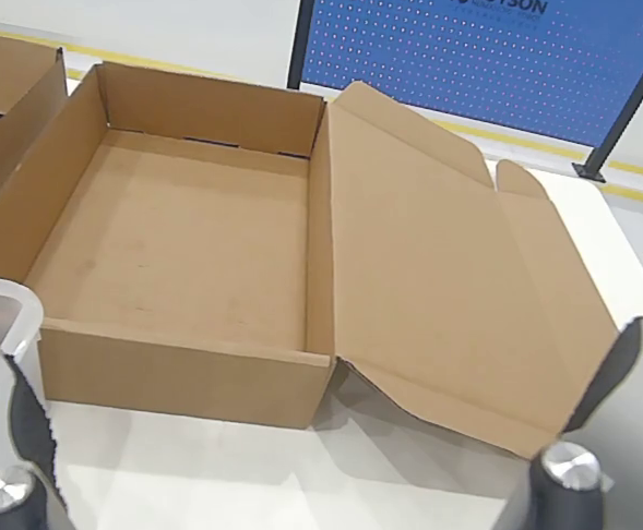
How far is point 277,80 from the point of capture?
2473mm

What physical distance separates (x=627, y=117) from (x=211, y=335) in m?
2.631

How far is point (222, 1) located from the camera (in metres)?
2.274

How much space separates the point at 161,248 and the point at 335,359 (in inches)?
7.76

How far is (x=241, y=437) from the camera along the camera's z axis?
29.9cm

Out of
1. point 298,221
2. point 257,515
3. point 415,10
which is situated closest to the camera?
point 257,515

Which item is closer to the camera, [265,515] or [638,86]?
[265,515]

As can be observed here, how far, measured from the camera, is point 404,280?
354 millimetres

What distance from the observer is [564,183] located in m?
0.615

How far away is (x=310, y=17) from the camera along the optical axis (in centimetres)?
229.8

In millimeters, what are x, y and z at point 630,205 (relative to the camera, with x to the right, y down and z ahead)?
(1366, -260, 2392)

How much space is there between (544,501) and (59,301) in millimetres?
344

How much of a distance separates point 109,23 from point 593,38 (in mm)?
2047

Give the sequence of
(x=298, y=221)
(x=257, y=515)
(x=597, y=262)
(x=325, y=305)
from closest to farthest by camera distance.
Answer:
(x=257, y=515) < (x=325, y=305) < (x=298, y=221) < (x=597, y=262)

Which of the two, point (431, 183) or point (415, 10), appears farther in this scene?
point (415, 10)

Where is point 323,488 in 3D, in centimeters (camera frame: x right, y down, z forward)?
(0.2, 12.7, 28.6)

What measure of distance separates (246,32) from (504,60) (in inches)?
43.84

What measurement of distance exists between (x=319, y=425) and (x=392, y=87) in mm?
2346

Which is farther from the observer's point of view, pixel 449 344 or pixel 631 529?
pixel 449 344

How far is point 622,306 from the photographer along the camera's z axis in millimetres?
466

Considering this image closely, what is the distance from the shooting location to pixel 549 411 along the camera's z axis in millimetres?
340

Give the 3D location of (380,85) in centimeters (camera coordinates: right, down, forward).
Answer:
(26.5, -80.1, 246.0)

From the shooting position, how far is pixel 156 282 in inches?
14.81
